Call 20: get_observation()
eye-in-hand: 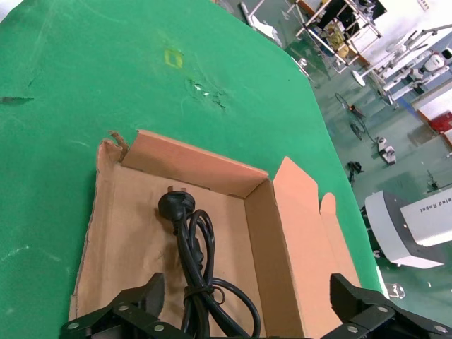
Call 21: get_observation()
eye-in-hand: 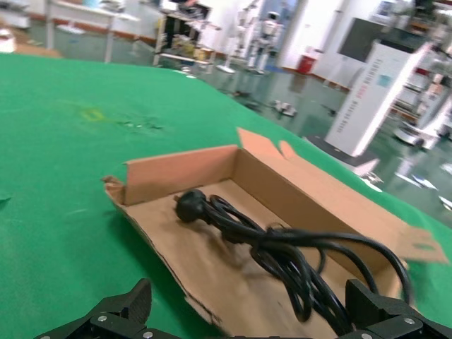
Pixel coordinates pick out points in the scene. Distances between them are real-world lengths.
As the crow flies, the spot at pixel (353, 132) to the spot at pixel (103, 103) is 2.16 m.
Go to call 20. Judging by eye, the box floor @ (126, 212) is 0.27 m from the camera.
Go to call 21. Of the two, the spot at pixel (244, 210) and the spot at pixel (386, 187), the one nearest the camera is the spot at pixel (244, 210).
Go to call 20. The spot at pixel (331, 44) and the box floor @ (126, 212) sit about 4.74 m from each other.
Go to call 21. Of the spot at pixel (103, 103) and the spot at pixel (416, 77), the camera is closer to the spot at pixel (103, 103).
